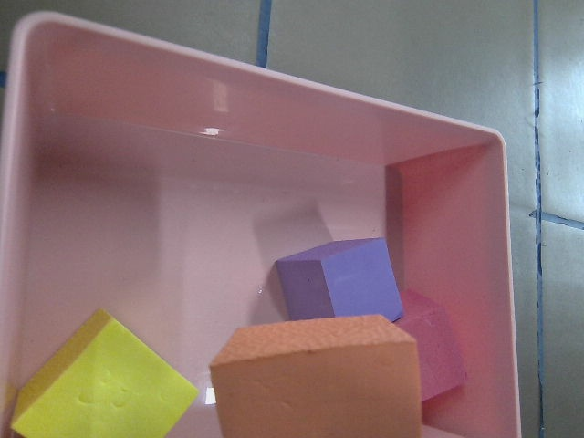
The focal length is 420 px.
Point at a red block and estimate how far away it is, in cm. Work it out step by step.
Location: (424, 319)
Edges: (412, 291), (446, 389)
Size in pixels = √((446 - 412)² + (389 - 291)²) = 104 px
Real size ≈ 8.7 cm
Depth = focal length · real size / size in pixels = 420 · 8.7 / 104 = 35.1 cm
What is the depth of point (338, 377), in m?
0.104
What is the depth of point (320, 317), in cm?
29.1
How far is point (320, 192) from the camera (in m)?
0.357
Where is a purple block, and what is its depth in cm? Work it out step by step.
Location: (343, 277)
Edges: (286, 301), (392, 274)
Size in pixels = √((392 - 286)² + (301 - 274)²) = 109 px
Real size ≈ 8.1 cm
Depth = focal length · real size / size in pixels = 420 · 8.1 / 109 = 31.2 cm
